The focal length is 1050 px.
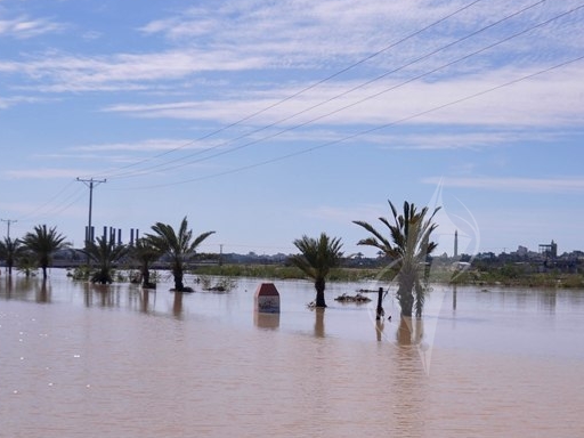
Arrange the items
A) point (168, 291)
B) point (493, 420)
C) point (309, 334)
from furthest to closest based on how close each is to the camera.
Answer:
point (168, 291), point (309, 334), point (493, 420)

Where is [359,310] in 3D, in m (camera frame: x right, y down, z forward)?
(2.46, 3.34, 37.99)

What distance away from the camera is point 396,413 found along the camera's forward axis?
12306 millimetres

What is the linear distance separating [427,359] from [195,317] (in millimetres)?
12726

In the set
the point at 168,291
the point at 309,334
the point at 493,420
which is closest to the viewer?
the point at 493,420

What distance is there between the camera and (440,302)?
150 feet

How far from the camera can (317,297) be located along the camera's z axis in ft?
123

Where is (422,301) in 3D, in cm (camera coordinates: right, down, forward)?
(403, 256, 3219)

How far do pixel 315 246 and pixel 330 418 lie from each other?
25.9 meters

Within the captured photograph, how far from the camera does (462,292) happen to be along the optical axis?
63.9 meters

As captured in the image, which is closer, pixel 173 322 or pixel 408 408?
pixel 408 408

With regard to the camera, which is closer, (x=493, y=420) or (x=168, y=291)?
(x=493, y=420)

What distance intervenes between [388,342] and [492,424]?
38.3ft

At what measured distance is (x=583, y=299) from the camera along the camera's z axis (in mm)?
54257

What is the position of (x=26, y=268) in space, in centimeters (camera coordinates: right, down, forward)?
(-1978, 384, 8208)

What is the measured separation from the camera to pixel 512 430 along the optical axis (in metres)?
11.2

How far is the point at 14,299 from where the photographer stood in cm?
3977

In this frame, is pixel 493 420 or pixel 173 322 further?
pixel 173 322

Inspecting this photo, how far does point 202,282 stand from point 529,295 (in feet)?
66.5

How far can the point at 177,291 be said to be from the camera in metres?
48.0

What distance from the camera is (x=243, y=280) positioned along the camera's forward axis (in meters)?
78.9

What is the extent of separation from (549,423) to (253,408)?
3.45 metres

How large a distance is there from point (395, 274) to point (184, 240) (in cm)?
1755
